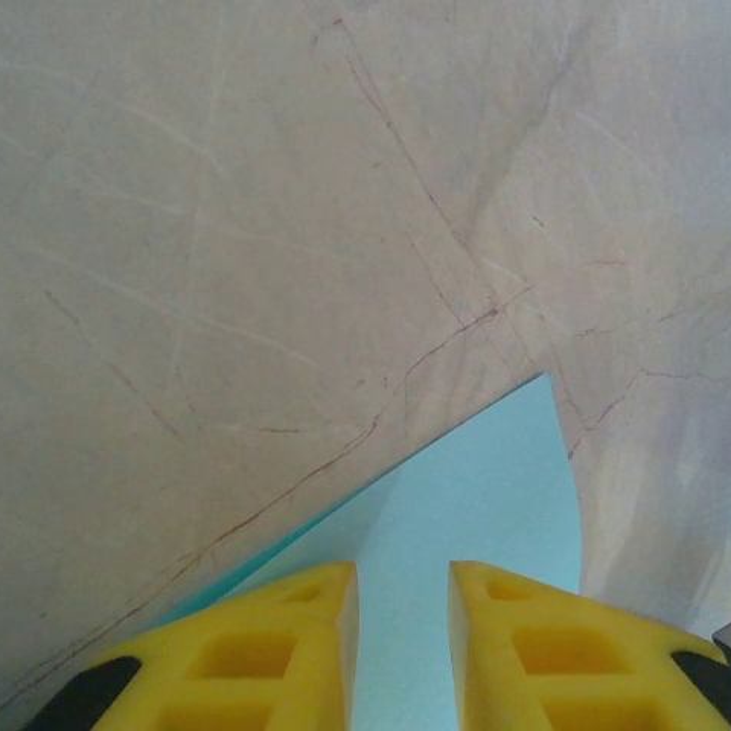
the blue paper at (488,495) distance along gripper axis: 3.3 centimetres
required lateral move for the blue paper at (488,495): right
